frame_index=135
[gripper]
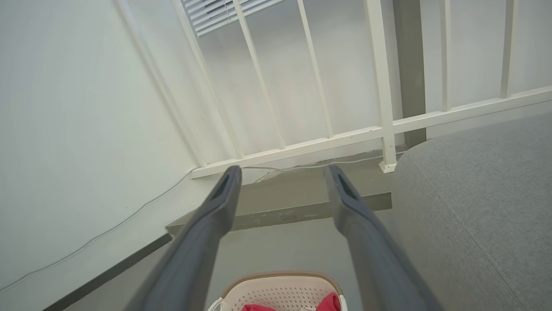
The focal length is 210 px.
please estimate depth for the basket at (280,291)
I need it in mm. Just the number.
512
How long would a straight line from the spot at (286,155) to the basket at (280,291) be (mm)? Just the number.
482
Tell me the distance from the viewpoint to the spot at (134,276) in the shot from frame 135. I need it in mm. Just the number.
849
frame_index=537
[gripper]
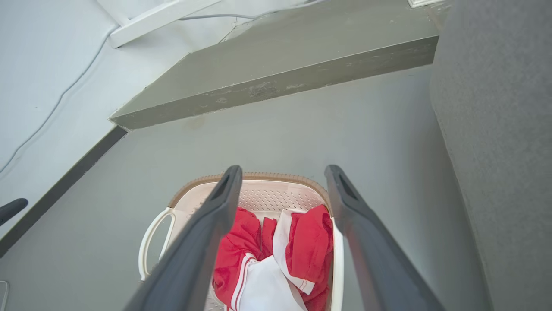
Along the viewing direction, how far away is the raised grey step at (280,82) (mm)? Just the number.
556
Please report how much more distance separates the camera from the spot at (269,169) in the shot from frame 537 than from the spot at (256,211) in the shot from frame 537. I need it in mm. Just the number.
90
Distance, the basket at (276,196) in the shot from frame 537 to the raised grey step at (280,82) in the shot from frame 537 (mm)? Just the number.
331
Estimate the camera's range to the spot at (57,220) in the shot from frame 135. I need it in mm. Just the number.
744
